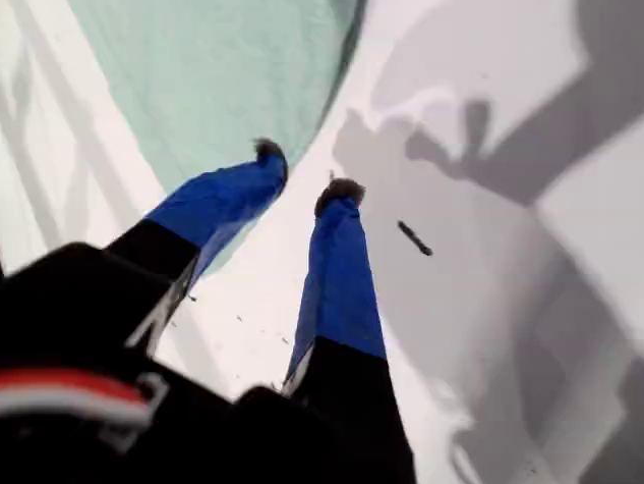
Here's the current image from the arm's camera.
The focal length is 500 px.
Prompt: Can you tell how far point (407,190) is from the camera? Use cm. Roughly is fine.
Response: 21

Prompt: Tell me: point (407,146) or point (569,177), which is nearer the camera?
Response: point (569,177)

Prompt: Are the camera and point (587,396) separated by more than 10 cm?
Response: Yep.

Prompt: How far into the scene is point (607,178), counting from the camera? Use cm. Roughly is fine.
Response: 16

Prompt: Depth-wise, which is further back, point (609,319) or point (345,123)?
Response: point (345,123)

Prompt: What's the length of the vector from point (609,319) to point (407,190)? Use cm. Roughly is fine.
Response: 9

Prompt: Kindly provide the distance between point (569,177) and point (587,396). Use cm. Roughly is fine.
Response: 8

Prompt: What is the Euclidean distance between point (607,178) and point (407,146)? Use cm. Roughly is fine.
Response: 8

